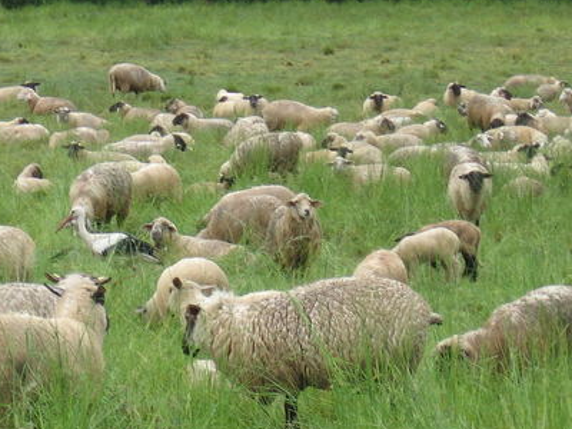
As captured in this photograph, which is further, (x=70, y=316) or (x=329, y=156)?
(x=329, y=156)

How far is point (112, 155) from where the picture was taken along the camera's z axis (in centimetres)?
2339

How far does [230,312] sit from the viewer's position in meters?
10.8

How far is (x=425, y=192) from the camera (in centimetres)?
1968

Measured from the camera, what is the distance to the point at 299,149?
22312 millimetres

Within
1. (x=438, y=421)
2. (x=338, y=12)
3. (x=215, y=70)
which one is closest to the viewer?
(x=438, y=421)

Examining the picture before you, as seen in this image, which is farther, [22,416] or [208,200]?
[208,200]

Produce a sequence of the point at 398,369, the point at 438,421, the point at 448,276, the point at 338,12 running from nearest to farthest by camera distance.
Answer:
the point at 438,421, the point at 398,369, the point at 448,276, the point at 338,12

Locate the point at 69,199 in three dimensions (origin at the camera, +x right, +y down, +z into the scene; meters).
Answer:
(-1.83, -0.13, 19.60)

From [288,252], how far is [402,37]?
30828 mm

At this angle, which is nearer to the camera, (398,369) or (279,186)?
(398,369)

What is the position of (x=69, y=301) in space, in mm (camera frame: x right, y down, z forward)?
(-1026, 410, 11010)

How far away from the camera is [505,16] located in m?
52.4

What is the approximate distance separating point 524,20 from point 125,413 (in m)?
42.0

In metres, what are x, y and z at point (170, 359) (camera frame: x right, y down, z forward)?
(-0.55, 0.69, 11.12)

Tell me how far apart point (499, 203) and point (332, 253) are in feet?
9.65

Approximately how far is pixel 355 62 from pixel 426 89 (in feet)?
18.9

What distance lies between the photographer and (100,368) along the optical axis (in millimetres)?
9753

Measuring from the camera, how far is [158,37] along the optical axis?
46.8 meters

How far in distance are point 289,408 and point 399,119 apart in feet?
59.7

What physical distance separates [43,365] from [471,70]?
2973cm

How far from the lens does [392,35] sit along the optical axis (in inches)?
1867

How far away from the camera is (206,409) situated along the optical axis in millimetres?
9515
